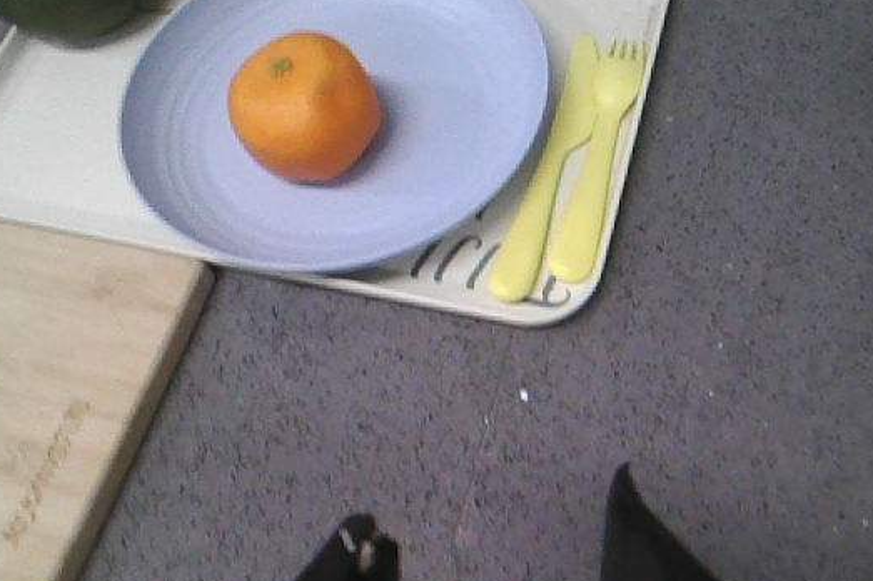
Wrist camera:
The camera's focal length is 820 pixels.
> Was the camera aimed too far right to have the orange at (304, 104) centred?
yes
> If the camera rolled a full turn around its lens axis, which side of the image would the orange at (304, 104) be on, right or left?
left
